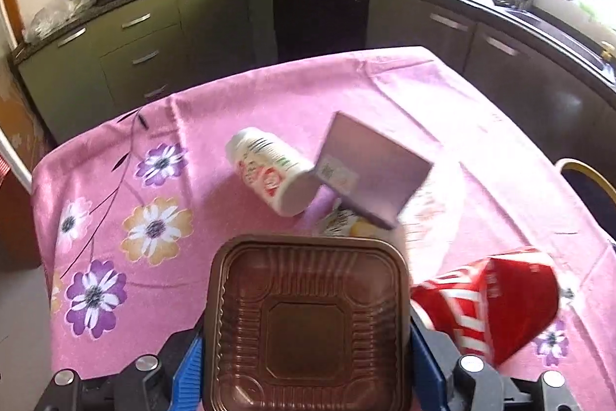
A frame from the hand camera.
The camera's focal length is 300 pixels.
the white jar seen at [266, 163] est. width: 4.5 cm
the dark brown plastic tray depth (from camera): 10.3 cm
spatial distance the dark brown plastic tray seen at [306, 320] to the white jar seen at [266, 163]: 15.1 cm
